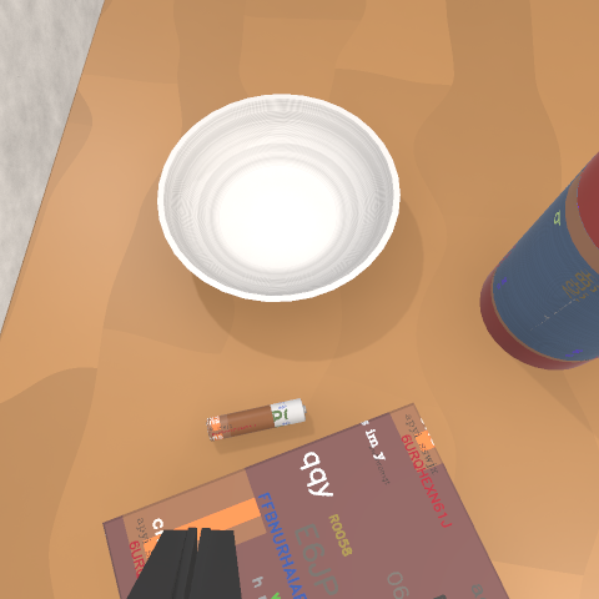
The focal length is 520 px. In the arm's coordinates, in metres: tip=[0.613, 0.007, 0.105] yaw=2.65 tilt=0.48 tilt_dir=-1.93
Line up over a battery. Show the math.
Battery: at (256, 419)
Where the gripper would land: (228, 531)
Error right in the image: about 0.005 m
Error up in the image: about 0.042 m
Image right, in the arm's axes = (cos(yaw), sin(yaw)) = (cos(2.65), sin(2.65)) = (-0.882, 0.472)
Image up, in the arm's axes = (-sin(yaw), cos(yaw)) = (-0.472, -0.882)
Move = error right * image right + error up * image up = 0.005 * (-0.882, 0.472) + 0.042 * (-0.472, -0.882) = (-0.024, -0.035) m
New position = tip + move = (0.613, 0.007) + (-0.024, -0.035) = (0.589, -0.028) m
Length of the move = sqrt((-0.024)^2 + (-0.035)^2) = 0.042 m
Lined up already (within 0.02 m)? 0.042 >= 0.02, so no
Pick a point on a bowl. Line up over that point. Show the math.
Bowl: at (278, 197)
Where the gripper would land: (228, 531)
Error right in the image: about 0.016 m
Error up in the image: about 0.161 m
Image right, in the arm's axes = (cos(yaw), sin(yaw)) = (cos(2.65), sin(2.65)) = (-0.882, 0.472)
Image up, in the arm's axes = (-sin(yaw), cos(yaw)) = (-0.472, -0.882)
Move = error right * image right + error up * image up = 0.016 * (-0.882, 0.472) + 0.161 * (-0.472, -0.882) = (-0.090, -0.134) m
New position = tip + move = (0.613, 0.007) + (-0.090, -0.134) = (0.523, -0.127) m
Length of the move = sqrt((-0.090)^2 + (-0.134)^2) = 0.161 m
Lined up already (within 0.02 m)? 0.161 >= 0.02, so no
